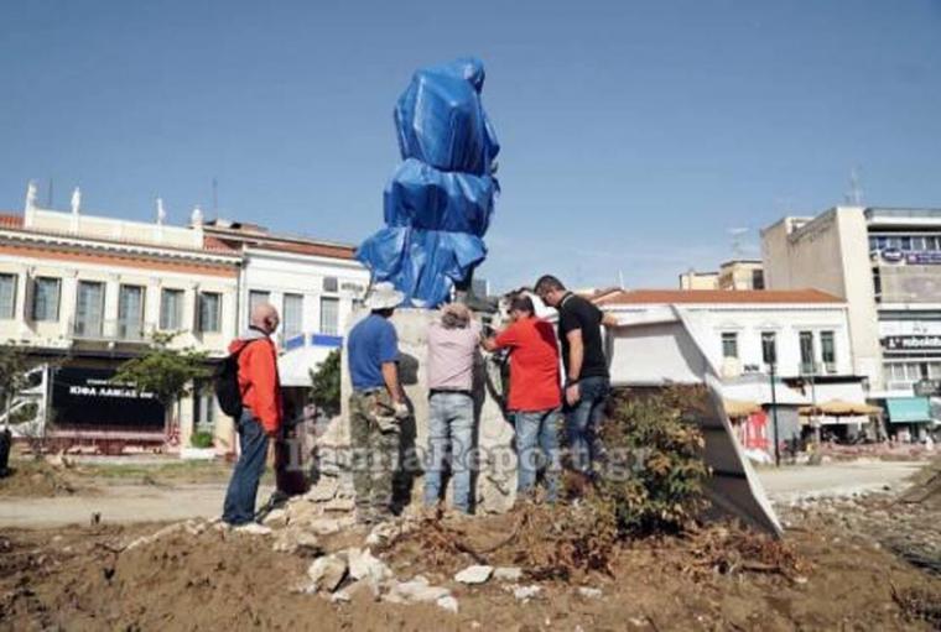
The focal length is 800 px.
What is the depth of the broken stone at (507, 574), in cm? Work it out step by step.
Edge pixels: (492, 573), (522, 574)
True span ≈ 16.8 cm
Span in pixels = √((522 − 492)² + (574 − 573)²) = 30 px
Distance from the camera = focal length × true span / span in pixels = 800 × 16.8 / 30 = 448.0 cm
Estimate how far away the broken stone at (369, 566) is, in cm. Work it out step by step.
Edge pixels: (348, 573), (392, 573)
True span ≈ 25.1 cm
Span in pixels = 392 − 348 = 44 px
Distance from the camera = focal length × true span / span in pixels = 800 × 25.1 / 44 = 456.4 cm
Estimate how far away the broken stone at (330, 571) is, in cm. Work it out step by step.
Edge pixels: (307, 572), (348, 572)
True span ≈ 22.7 cm
Span in pixels = 348 − 307 = 41 px
Distance from the camera = focal length × true span / span in pixels = 800 × 22.7 / 41 = 442.9 cm
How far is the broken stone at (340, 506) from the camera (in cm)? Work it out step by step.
Edge pixels: (323, 505), (354, 505)
True span ≈ 25.9 cm
Span in pixels = 354 − 323 = 31 px
Distance from the camera = focal length × true span / span in pixels = 800 × 25.9 / 31 = 668.4 cm
